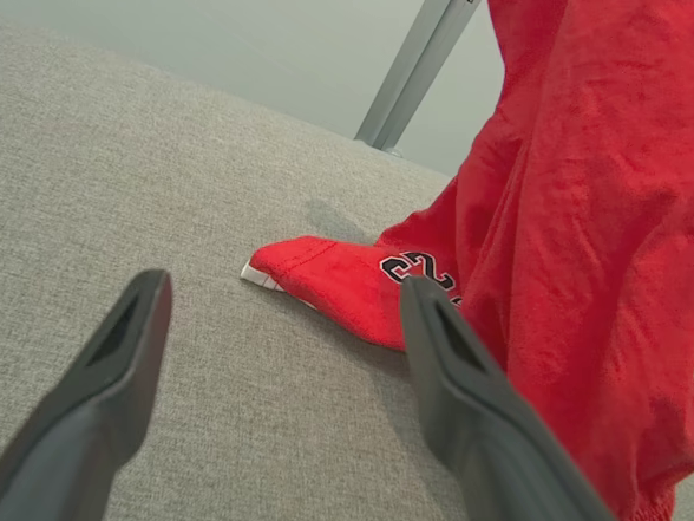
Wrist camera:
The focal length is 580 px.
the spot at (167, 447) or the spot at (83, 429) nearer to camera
the spot at (83, 429)
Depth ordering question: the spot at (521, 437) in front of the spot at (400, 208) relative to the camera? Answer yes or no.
yes
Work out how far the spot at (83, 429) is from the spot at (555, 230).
179 millimeters
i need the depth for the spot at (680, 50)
192 millimeters
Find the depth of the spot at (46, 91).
323 millimeters
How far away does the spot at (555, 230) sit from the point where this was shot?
210 millimeters
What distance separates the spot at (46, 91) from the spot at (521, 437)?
344 millimeters
